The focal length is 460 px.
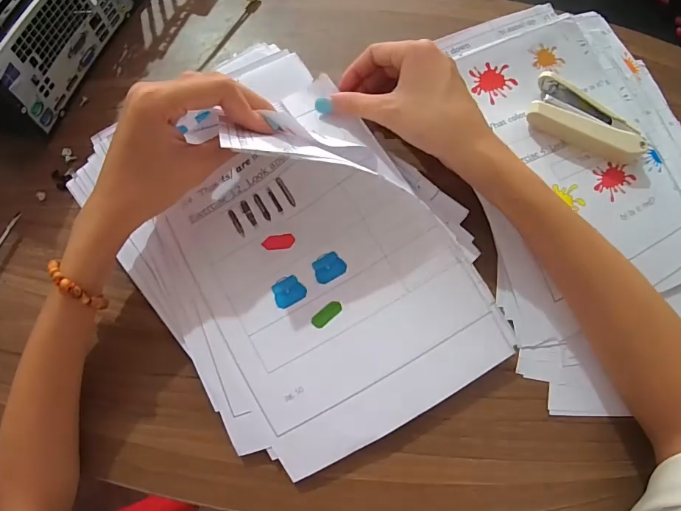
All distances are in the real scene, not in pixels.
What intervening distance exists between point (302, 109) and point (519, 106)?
159mm

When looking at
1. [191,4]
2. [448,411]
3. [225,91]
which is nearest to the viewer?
[225,91]

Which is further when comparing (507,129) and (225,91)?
(507,129)

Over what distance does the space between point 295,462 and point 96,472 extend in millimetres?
137

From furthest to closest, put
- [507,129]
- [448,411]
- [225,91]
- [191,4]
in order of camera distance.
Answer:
[191,4]
[507,129]
[448,411]
[225,91]

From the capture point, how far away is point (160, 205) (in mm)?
233

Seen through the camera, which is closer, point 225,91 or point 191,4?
point 225,91

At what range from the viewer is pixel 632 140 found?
0.265 meters

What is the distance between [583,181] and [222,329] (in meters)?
0.258

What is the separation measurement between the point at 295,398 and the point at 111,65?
1.066 ft

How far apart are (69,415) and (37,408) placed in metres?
0.022

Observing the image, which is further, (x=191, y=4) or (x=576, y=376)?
(x=191, y=4)

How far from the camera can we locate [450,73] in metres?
0.252

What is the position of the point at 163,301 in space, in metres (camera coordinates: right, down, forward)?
(-0.110, 0.029, 0.267)

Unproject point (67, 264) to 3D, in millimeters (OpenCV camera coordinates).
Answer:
(-150, 4, 219)

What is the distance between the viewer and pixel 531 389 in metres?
0.257

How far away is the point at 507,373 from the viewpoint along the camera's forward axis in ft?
0.854

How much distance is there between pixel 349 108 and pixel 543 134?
0.141 meters

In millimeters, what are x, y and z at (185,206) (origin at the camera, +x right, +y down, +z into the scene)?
(-100, -32, 283)

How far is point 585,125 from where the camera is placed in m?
0.271

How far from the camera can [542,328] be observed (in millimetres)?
267

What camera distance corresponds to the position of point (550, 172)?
0.286m

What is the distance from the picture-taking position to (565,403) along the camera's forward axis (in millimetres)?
253
